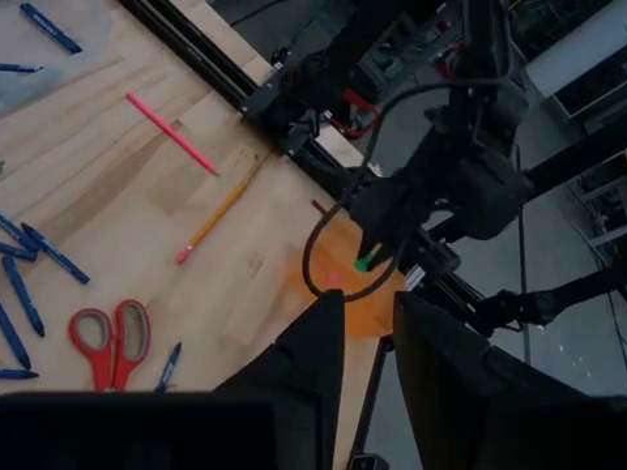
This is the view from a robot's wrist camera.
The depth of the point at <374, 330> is 0.670 meters.
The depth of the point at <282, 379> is 0.062 meters.
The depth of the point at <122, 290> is 0.488 meters.
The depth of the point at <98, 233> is 0.501 meters.
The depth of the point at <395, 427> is 0.689 meters.
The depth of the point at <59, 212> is 0.484 meters.
